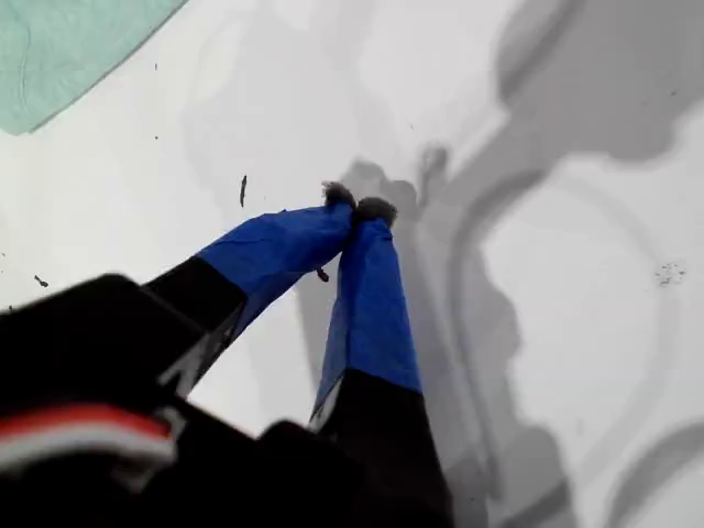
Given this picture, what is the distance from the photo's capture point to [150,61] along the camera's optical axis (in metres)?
0.227

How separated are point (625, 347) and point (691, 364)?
17mm

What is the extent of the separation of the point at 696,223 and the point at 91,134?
240mm

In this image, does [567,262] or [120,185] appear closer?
[567,262]

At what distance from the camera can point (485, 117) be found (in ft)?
0.558

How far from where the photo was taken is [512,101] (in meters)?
0.166

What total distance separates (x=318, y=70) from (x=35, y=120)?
157 millimetres

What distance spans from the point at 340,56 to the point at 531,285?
10.1cm

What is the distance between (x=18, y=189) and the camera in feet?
0.920

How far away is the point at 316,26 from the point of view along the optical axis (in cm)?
19.1

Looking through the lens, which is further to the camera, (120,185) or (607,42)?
(120,185)

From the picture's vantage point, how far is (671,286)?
15.5 cm

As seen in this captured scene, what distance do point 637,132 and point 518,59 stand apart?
1.58 inches

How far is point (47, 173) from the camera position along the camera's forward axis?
0.268 metres

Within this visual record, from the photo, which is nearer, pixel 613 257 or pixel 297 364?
pixel 613 257

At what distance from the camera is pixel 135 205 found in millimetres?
244

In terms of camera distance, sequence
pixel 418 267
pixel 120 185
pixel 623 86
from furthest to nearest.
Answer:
pixel 120 185, pixel 418 267, pixel 623 86

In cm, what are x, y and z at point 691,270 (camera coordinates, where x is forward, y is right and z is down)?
(15.2, 9.6, 0.2)

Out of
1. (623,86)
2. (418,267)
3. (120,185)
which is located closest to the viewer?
(623,86)

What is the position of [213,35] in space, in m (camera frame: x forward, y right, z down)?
(0.211, -0.052, -0.089)

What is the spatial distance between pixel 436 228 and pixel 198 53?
0.390 ft

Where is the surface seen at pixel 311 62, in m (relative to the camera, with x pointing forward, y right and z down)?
(0.194, -0.013, -0.073)

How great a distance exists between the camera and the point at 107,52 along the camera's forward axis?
23.2cm
